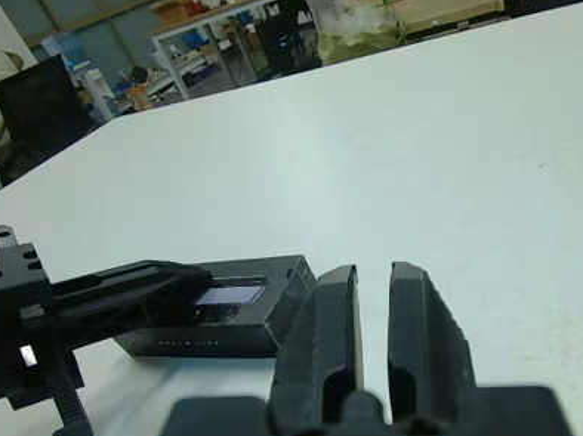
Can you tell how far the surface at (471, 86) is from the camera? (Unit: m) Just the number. 0.447
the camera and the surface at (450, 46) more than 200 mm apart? yes
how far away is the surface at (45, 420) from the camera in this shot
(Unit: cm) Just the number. 25.5
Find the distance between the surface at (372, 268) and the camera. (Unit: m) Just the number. 0.255
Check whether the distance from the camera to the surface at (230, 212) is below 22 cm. no
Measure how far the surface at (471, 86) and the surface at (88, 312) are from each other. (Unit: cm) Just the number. 39.9
